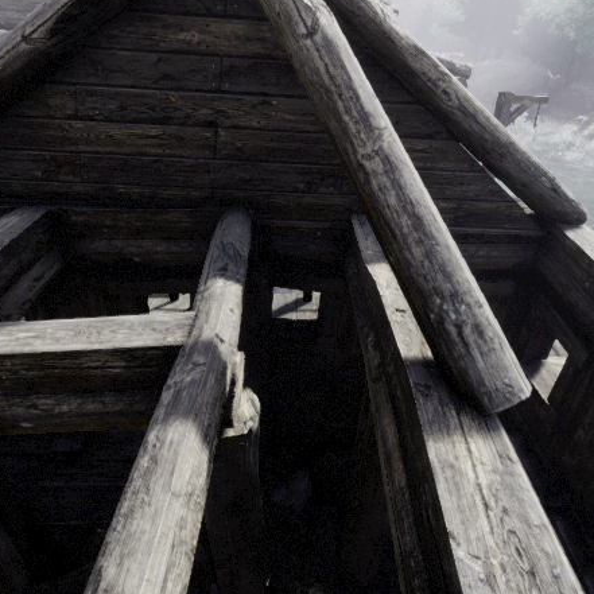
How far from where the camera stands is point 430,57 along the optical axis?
165 inches

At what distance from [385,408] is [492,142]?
3282 mm

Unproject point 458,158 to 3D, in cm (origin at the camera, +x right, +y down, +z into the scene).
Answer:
(189, -163, 484)

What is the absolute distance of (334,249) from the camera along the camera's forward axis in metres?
5.51

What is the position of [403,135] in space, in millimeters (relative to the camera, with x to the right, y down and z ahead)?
(1209, -1841, 4697)

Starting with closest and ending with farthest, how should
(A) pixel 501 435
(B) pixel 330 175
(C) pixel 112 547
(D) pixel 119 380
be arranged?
1. (C) pixel 112 547
2. (A) pixel 501 435
3. (D) pixel 119 380
4. (B) pixel 330 175

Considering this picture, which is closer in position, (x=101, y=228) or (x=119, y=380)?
(x=119, y=380)

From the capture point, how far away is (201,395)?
259 cm

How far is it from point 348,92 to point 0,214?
173 inches

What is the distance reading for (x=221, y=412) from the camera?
274 cm

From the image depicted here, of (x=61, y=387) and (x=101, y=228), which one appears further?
(x=101, y=228)

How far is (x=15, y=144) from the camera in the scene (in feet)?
15.6

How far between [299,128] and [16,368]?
3445mm

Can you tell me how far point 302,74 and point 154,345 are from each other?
2.17 m

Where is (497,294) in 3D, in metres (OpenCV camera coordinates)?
(2.84, -0.06, 5.99)

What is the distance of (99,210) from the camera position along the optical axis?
4.98 metres

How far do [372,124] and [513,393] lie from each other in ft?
6.21

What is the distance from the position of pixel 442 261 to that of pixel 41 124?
4.51 metres

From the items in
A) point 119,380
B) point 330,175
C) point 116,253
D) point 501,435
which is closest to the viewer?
point 501,435

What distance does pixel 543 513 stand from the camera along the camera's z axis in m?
2.10

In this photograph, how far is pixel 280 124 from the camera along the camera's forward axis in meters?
4.64

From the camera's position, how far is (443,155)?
4.82 m

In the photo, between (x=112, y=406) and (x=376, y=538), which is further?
(x=376, y=538)
